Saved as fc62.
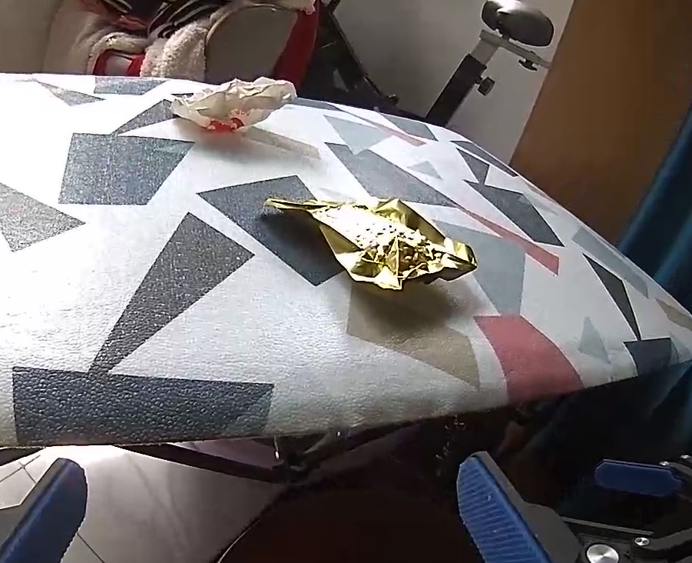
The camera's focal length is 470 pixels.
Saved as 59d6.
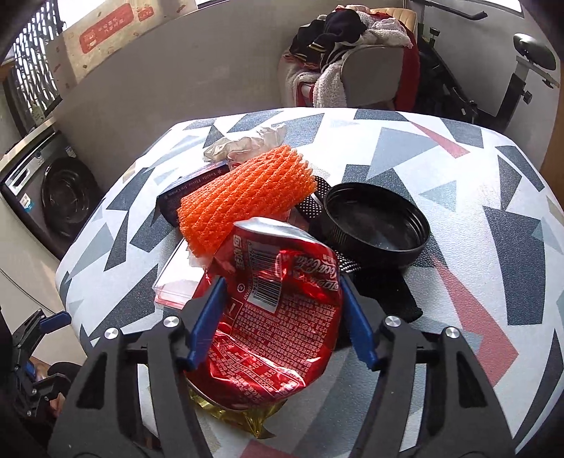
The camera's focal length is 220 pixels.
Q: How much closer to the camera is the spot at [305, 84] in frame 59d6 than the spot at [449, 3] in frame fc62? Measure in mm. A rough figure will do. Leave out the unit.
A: 567
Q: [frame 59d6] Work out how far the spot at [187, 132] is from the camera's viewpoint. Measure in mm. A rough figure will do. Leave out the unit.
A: 498
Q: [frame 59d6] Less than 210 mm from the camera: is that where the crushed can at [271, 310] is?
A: Yes
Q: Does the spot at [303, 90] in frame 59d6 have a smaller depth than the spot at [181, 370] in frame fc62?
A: No
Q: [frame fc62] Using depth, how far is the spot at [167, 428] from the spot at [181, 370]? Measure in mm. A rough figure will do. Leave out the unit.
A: 29
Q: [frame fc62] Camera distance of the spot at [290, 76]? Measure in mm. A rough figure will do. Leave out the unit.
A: 1148
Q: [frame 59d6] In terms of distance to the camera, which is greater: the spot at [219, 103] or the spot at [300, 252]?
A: spot at [219, 103]
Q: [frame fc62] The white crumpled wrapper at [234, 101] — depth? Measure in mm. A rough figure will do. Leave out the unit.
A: 422
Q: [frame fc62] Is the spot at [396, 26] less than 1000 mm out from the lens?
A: No
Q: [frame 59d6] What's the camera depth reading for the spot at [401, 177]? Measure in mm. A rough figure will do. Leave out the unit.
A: 226
